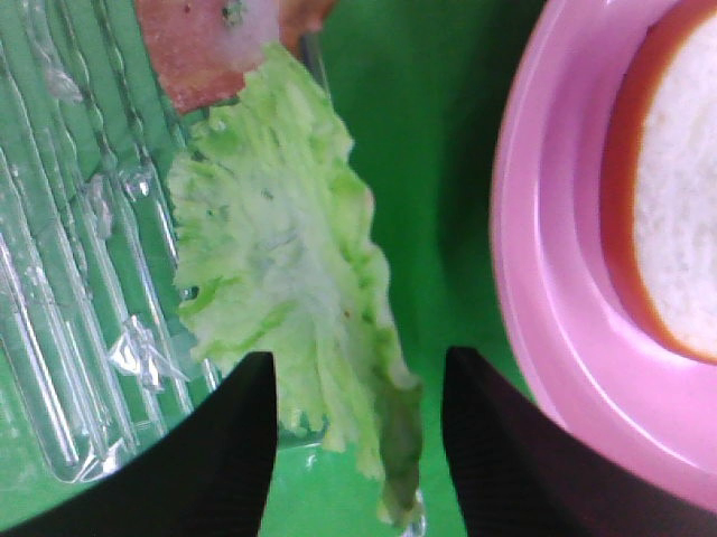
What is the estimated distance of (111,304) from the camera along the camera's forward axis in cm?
17.5

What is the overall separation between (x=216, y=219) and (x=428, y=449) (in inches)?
3.93

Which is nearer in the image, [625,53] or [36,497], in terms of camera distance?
[625,53]

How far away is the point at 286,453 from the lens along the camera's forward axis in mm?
183

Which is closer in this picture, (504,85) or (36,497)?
(504,85)

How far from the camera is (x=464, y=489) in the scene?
0.113 metres

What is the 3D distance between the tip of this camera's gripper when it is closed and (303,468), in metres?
0.078

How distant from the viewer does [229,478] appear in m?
0.092

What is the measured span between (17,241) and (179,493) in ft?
0.449

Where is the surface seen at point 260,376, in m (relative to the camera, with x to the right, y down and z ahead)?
(-0.020, 0.027, 0.114)

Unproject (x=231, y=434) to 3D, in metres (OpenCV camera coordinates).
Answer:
(-0.021, 0.032, 0.092)

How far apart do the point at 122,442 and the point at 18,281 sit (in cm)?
6.2

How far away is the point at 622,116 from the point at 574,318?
2.17 inches

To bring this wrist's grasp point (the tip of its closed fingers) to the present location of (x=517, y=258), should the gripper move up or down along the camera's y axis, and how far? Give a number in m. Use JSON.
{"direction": "up", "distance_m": 0.028}

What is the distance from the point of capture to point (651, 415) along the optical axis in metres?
0.161

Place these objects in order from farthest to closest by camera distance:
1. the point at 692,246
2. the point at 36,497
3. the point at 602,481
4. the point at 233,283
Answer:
1. the point at 36,497
2. the point at 233,283
3. the point at 692,246
4. the point at 602,481

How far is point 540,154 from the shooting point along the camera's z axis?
0.142 m

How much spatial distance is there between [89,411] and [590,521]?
16.8 cm

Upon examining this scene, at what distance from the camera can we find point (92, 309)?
0.576 ft

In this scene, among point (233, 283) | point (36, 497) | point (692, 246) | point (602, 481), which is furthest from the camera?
point (36, 497)

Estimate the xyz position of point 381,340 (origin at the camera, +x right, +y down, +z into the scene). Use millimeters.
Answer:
(4, 16, 90)

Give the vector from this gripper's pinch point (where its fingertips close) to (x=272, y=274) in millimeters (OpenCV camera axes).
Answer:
(-25, -23, 42)

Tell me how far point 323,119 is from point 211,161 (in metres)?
0.079

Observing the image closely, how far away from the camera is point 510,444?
8.6 centimetres

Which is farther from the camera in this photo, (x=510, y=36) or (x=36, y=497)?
(x=36, y=497)

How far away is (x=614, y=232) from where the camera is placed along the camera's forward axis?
0.147 metres

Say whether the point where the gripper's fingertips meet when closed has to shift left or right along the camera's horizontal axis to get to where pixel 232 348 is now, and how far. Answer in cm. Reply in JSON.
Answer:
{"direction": "left", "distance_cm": 3.8}
